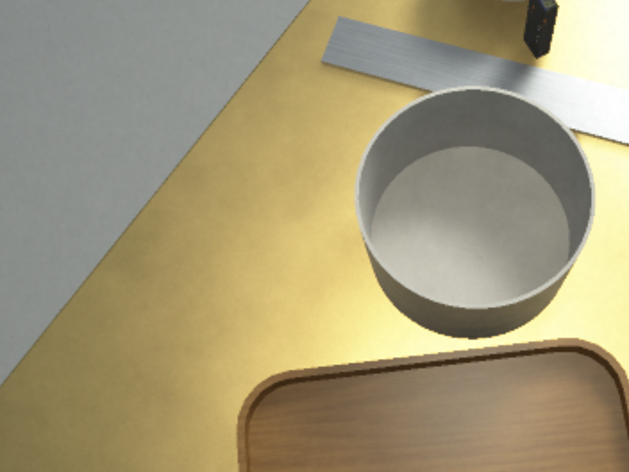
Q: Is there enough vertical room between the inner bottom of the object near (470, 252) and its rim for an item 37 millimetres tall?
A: yes
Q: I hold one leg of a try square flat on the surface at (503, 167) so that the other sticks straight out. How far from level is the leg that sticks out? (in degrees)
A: 90 degrees
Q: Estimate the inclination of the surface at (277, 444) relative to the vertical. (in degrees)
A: 90 degrees
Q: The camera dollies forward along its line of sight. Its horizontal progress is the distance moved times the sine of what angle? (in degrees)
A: 21 degrees
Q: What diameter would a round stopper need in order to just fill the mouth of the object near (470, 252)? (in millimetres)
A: 108 millimetres
